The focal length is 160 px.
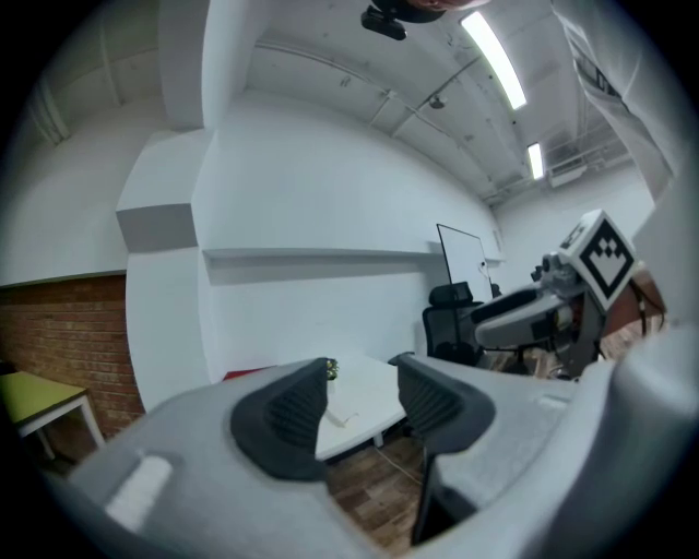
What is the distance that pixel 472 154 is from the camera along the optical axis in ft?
6.27

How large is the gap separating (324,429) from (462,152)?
3254 millimetres

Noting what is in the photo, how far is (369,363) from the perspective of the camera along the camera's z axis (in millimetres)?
934

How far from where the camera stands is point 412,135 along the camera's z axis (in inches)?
63.97

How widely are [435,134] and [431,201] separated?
3.202 feet

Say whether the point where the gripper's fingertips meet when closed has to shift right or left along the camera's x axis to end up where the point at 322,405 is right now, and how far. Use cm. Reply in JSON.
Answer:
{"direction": "left", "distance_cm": 2.8}

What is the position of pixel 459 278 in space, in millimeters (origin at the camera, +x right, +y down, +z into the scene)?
(929, 9, 1329)

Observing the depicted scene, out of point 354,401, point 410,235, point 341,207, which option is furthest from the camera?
point 410,235

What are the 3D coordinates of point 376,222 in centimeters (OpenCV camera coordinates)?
(15.2, -40.3, 114.4)

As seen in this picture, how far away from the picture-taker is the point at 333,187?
3.340ft

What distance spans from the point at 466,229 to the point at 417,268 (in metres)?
1.33

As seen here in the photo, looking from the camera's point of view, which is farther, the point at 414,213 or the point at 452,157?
the point at 452,157

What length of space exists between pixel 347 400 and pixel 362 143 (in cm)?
190.0

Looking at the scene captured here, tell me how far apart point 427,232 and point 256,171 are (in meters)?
1.45

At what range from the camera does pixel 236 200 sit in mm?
694

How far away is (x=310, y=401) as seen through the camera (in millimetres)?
75

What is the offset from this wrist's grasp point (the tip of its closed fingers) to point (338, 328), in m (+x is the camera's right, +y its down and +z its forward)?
(-0.115, 0.262, 0.895)

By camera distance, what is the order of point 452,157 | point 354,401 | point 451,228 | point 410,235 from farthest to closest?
point 452,157, point 451,228, point 410,235, point 354,401

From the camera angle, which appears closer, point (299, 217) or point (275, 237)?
point (275, 237)

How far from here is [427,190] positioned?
5.558ft

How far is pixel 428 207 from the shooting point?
160.0 centimetres

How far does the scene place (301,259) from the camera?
975 millimetres

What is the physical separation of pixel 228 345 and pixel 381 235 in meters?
1.15

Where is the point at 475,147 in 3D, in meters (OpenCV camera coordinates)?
(1.834, -1.986, 1.771)

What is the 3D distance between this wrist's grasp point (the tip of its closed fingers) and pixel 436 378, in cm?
5.7

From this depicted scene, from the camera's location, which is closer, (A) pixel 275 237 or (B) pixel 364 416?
(B) pixel 364 416

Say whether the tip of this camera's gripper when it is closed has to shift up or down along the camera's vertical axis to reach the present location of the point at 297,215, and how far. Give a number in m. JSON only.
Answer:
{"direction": "up", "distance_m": 0.400}
